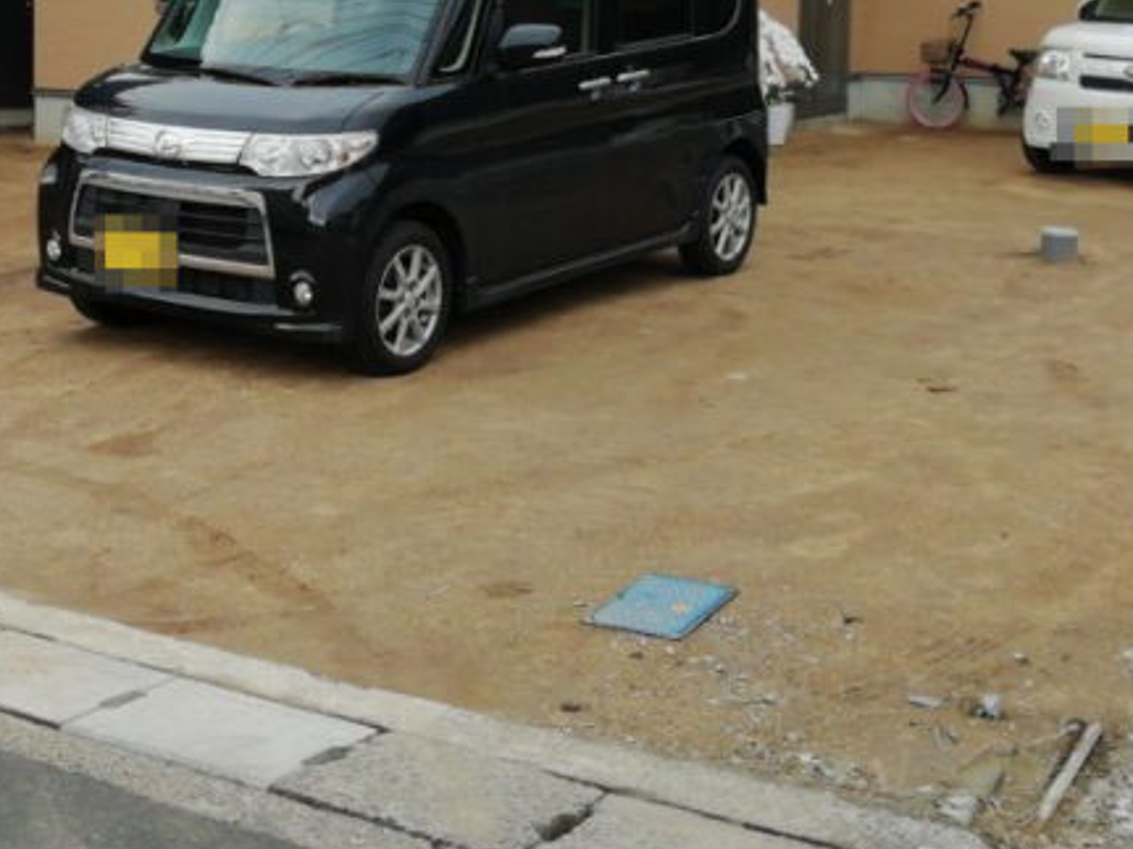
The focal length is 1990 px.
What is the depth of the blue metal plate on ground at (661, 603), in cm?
482.8
